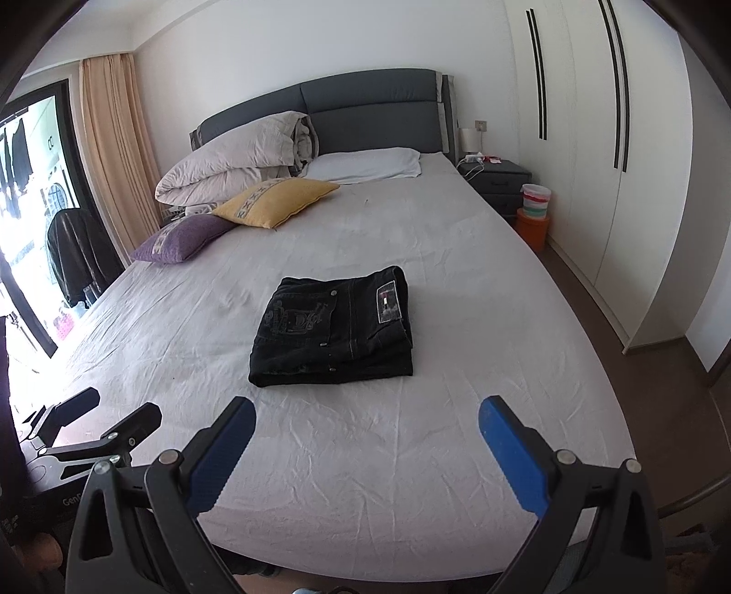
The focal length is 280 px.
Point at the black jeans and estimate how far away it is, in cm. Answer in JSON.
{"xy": [341, 331], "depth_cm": 40.7}
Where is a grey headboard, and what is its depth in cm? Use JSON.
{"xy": [389, 108], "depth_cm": 171.4}
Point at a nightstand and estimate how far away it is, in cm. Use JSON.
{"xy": [498, 182], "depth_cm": 172.8}
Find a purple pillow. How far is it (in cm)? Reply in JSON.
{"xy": [176, 242], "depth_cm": 95.0}
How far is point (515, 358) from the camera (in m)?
0.353
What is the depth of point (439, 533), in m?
0.202
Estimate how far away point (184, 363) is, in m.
0.444
